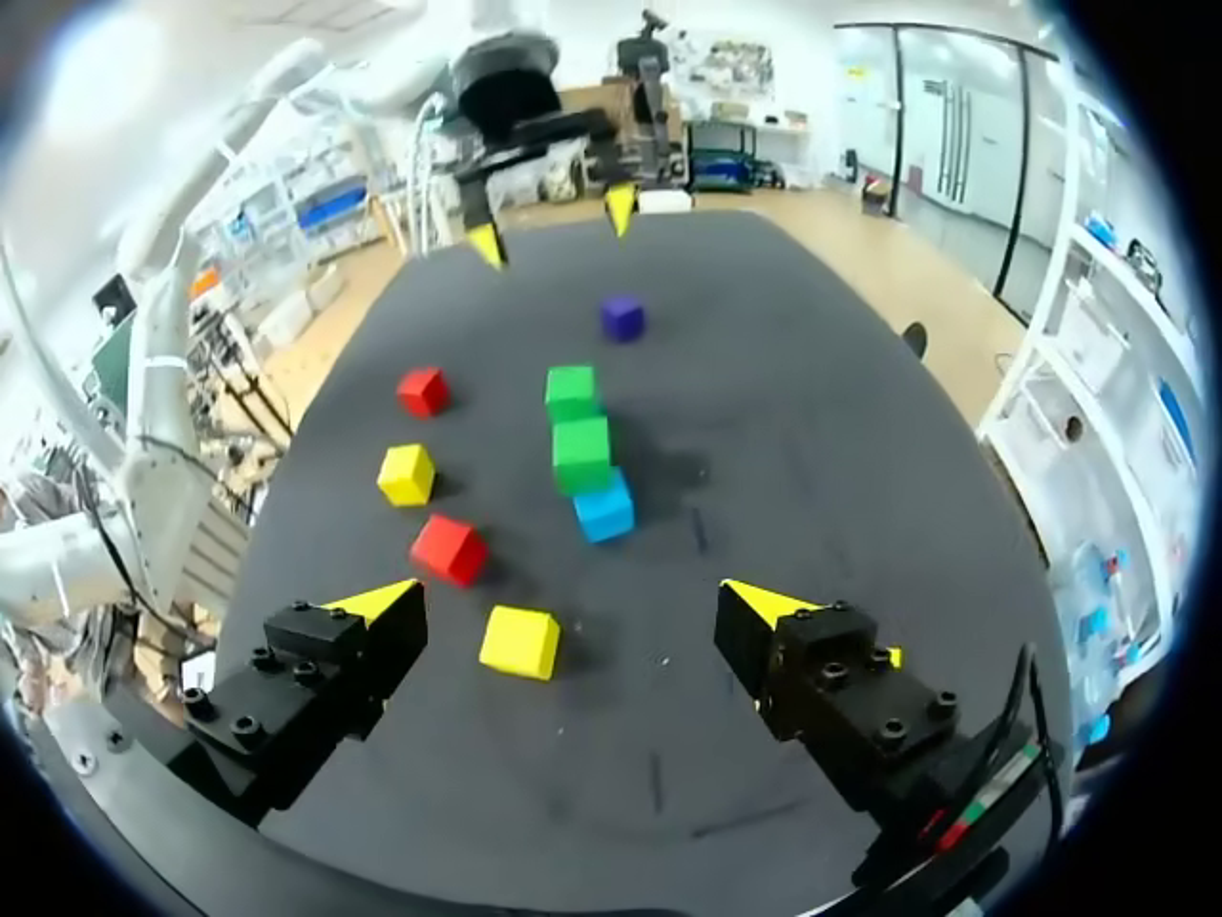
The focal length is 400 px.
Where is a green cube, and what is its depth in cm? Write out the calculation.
Location: (583, 469)
Edges: (578, 420), (584, 491)
Size in the image = sqrt((584 - 578)**2 + (491 - 420)**2) = 71 px
True size ~ 3.9 cm
Depth = focal length * true size / size in the image = 400 * 3.9 / 71 = 22.0 cm
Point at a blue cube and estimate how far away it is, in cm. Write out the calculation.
Location: (604, 511)
Edges: (577, 515), (631, 497)
Size in the image = sqrt((631 - 577)**2 + (515 - 497)**2) = 57 px
True size ~ 3.2 cm
Depth = focal length * true size / size in the image = 400 * 3.2 / 57 = 22.5 cm
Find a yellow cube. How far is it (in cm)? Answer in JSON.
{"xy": [520, 639], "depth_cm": 17.8}
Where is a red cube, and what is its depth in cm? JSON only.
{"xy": [447, 549], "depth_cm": 21.6}
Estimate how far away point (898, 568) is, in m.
0.192
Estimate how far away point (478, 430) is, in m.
0.319
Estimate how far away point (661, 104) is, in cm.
180.9
